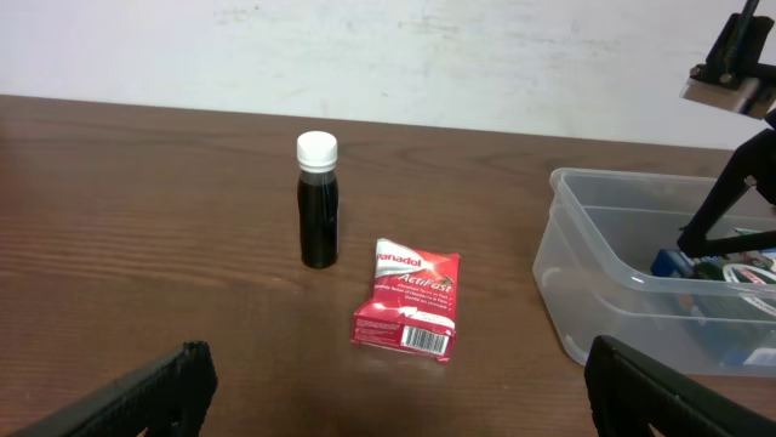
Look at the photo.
### Find x, y, z, in cm, such that the red Panadol packet is at the fingertip point plus (x, y, z) along the camera axes x right, y down, z forward.
(1.2, 2.2, 18.0)

